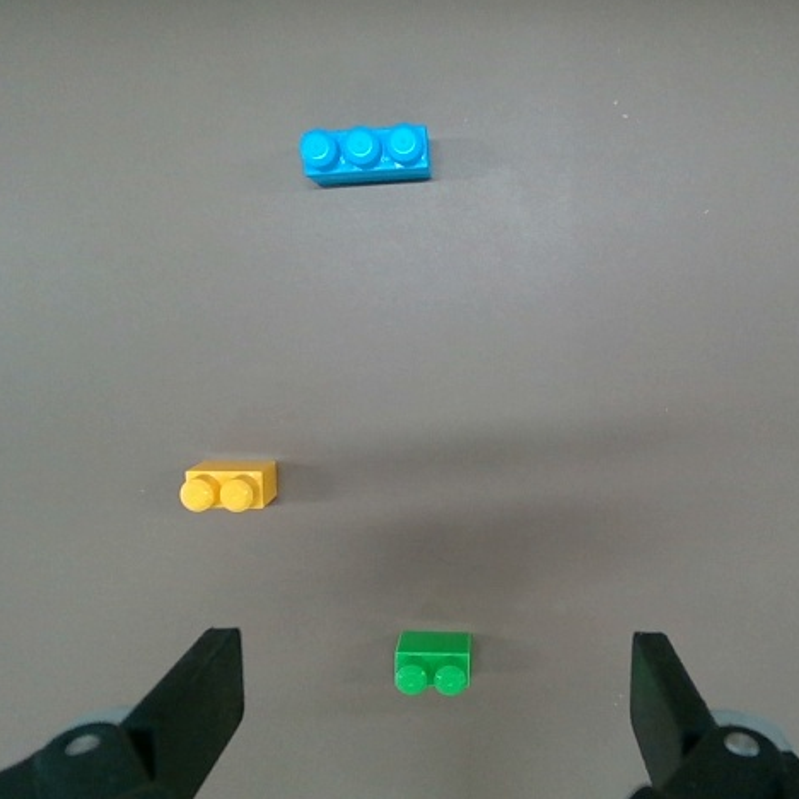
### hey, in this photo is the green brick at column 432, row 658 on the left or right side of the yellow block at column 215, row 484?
right

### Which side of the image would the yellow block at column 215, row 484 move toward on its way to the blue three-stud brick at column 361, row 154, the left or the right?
right

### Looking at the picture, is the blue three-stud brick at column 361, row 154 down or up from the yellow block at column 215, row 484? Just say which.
up

